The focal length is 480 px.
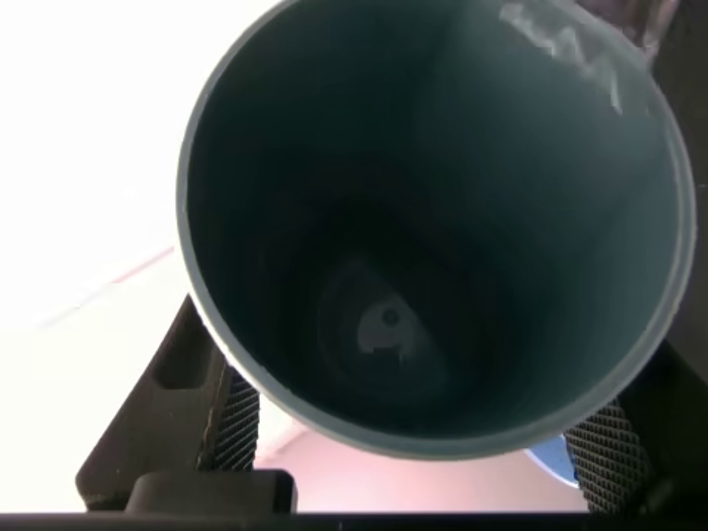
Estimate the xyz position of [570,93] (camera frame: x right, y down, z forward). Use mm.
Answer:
(38, -31, 84)

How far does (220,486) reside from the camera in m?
0.067

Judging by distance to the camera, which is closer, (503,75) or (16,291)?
(503,75)

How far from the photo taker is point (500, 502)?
22.72 inches

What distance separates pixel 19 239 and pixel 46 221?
0.023m

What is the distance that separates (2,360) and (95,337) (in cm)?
7.2

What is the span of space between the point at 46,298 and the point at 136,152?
14.5cm

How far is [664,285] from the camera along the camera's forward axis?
0.066 metres

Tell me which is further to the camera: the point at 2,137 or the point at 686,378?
the point at 2,137

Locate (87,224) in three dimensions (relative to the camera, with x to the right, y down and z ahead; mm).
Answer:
(-207, -32, 369)

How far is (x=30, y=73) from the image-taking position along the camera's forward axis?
0.305 m

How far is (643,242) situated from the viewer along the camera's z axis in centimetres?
7.6

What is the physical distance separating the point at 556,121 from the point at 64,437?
0.531m

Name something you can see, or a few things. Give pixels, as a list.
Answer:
- teal cup (437, 221)

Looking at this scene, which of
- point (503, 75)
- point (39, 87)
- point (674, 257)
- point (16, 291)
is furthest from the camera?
point (16, 291)

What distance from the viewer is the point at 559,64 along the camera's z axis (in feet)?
0.266

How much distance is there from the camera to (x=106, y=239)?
38.1 centimetres

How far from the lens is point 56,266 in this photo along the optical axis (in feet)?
1.232
